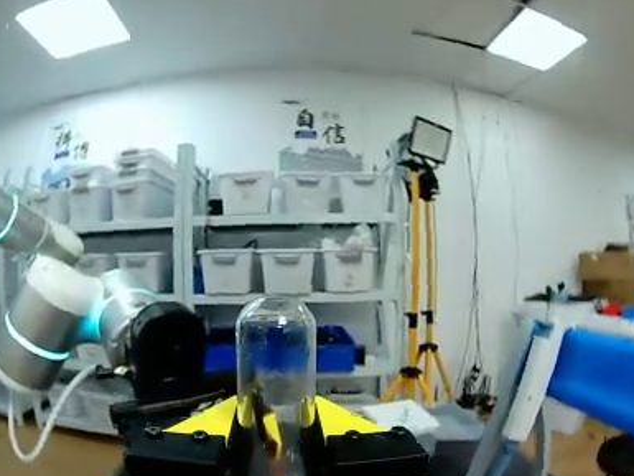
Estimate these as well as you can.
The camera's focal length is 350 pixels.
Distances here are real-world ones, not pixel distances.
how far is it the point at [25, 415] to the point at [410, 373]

2733 millimetres

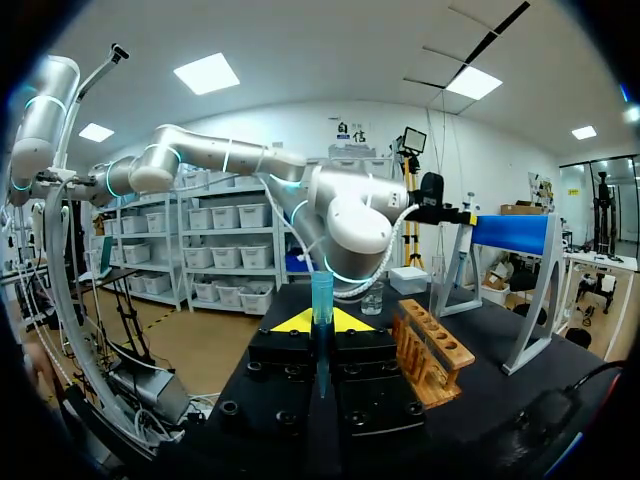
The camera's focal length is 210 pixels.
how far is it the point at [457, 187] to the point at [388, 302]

2679 millimetres

